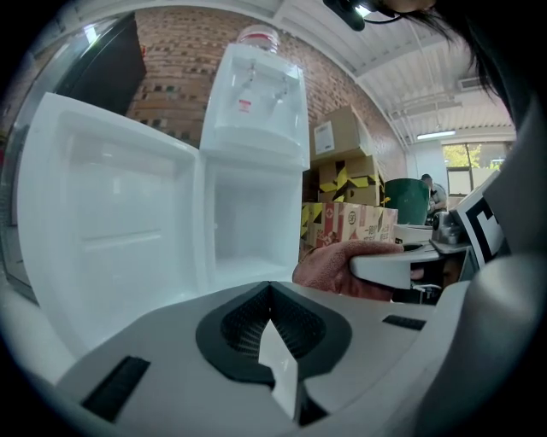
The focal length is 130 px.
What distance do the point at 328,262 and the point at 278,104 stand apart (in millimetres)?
460

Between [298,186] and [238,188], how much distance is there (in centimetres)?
21.8

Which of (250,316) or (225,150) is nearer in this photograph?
(250,316)

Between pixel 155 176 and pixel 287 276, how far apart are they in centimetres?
43.6

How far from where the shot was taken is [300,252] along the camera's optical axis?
0.638 metres

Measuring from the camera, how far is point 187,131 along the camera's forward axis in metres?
0.498

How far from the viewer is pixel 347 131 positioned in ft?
1.500

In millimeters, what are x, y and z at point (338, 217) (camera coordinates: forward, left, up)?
(420, -228, 2)

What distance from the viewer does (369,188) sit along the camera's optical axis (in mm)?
504

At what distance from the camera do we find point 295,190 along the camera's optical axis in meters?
0.392

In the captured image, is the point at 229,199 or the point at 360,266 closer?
the point at 360,266

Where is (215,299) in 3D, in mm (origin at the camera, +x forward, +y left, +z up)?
(73, 38, -55)

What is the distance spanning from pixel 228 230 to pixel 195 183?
249 millimetres

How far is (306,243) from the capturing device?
59.4cm

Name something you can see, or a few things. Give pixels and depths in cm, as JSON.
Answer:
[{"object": "cloth", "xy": [343, 269], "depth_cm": 13.7}]

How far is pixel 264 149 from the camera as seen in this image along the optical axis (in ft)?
0.953

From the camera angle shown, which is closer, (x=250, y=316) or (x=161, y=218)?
(x=250, y=316)

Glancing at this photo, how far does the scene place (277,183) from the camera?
0.416 meters
